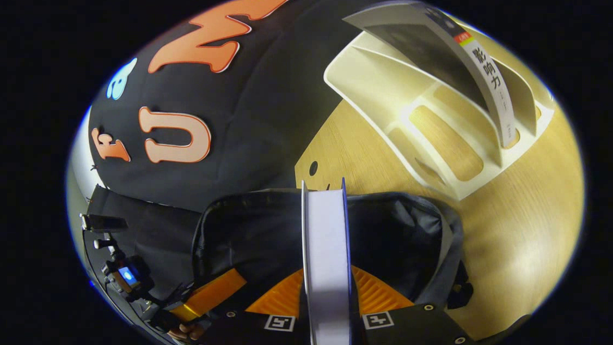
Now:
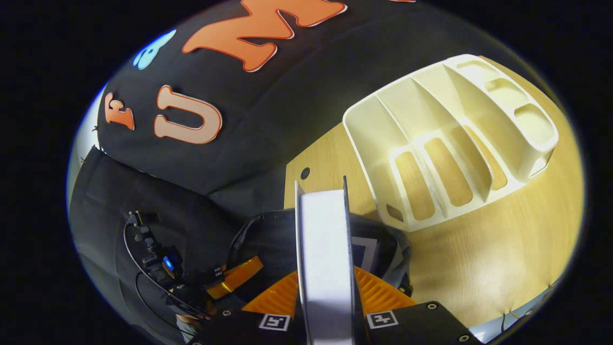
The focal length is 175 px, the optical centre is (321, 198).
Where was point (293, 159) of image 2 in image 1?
[300, 157]
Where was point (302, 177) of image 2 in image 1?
[311, 174]
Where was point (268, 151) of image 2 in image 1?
[270, 154]
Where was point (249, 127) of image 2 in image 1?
[240, 131]
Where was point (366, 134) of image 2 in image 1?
[362, 92]
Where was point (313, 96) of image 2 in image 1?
[296, 81]
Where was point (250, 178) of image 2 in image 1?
[261, 188]
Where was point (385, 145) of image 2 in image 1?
[391, 104]
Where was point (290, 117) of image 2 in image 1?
[280, 110]
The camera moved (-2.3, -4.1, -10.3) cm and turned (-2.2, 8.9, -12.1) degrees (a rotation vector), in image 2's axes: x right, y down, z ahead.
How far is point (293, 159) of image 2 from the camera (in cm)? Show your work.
In image 1: (300, 157)
Lens distortion: too large to triangulate
Estimated depth ≈ 80.7 cm
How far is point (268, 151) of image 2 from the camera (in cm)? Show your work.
In image 1: (270, 154)
Lens distortion: too large to triangulate
Estimated depth ≈ 71.2 cm
